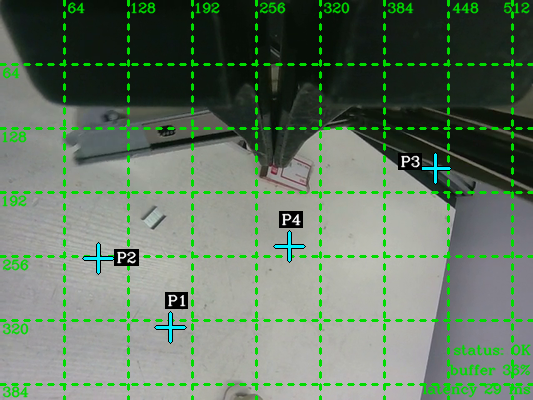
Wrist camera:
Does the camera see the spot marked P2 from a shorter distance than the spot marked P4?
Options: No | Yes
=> Yes
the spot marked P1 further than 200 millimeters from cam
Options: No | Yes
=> Yes
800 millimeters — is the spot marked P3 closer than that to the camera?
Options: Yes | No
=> Yes
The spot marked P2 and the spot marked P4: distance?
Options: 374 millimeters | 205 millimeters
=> 205 millimeters
